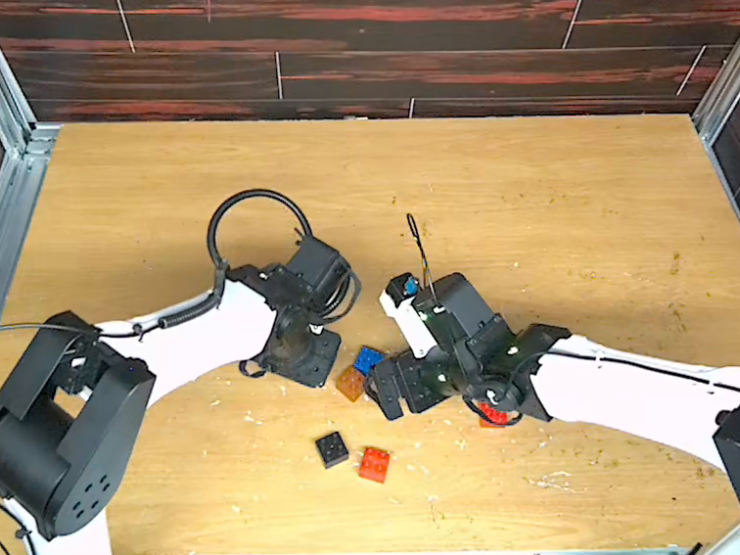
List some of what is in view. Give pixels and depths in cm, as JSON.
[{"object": "red orange lego brick", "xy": [374, 465], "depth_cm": 85.7}, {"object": "black lego brick", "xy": [330, 447], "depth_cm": 87.1}]
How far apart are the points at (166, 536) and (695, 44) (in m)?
1.041
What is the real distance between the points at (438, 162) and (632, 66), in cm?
35.1
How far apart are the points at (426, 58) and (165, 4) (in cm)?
41.0
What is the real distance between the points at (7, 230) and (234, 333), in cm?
62.7
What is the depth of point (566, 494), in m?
0.856
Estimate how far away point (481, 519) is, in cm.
83.9
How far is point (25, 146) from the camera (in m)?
1.233
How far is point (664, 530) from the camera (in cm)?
83.0
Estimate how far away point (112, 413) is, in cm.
47.4
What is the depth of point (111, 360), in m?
0.514
